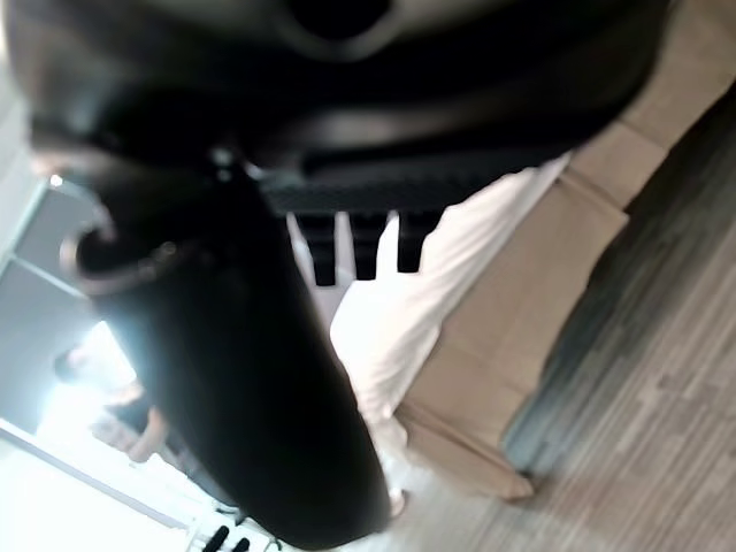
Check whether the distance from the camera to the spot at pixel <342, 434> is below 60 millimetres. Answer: no
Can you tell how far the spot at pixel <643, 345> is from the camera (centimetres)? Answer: The camera is 88.4 centimetres from the spot at pixel <643, 345>.
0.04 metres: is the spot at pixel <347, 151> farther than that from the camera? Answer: yes
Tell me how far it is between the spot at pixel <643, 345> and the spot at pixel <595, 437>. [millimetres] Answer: Just about 267 millimetres.
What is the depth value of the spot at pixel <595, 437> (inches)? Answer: It's roughly 35.2 inches from the lens.
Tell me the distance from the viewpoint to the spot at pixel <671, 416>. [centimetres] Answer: 77.5 centimetres or so.
